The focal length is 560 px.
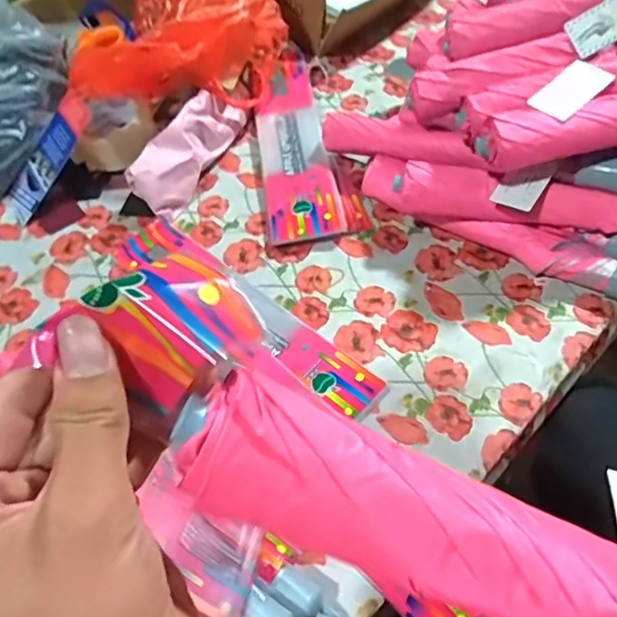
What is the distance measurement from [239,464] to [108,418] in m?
0.046

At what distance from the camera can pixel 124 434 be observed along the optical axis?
18.6 centimetres

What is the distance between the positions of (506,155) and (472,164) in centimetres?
10.3

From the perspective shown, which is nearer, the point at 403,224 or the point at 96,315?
the point at 96,315

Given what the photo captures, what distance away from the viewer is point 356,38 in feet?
2.821

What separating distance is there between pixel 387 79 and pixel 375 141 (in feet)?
0.706

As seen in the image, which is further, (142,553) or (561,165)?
(561,165)

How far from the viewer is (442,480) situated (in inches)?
8.05

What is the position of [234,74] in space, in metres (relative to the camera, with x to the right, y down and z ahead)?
(-0.099, -0.315, 0.758)

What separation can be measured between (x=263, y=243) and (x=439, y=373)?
0.821ft

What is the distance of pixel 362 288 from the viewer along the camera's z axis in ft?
1.963

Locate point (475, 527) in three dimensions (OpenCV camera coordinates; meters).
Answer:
(0.059, 0.077, 0.198)

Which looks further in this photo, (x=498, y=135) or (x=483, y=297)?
(x=483, y=297)

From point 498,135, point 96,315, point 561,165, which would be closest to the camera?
point 96,315

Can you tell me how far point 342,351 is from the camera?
55.0 cm

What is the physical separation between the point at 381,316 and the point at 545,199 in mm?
198

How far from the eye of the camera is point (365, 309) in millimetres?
581

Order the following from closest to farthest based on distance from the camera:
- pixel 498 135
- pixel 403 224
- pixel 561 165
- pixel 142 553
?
pixel 142 553, pixel 498 135, pixel 561 165, pixel 403 224

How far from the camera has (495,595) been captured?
0.200 metres

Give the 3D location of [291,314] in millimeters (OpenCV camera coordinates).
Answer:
(-18, 6, 583)

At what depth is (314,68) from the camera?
2.665 ft

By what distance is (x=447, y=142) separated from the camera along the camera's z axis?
0.601 metres

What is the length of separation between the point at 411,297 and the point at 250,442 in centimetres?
42.4
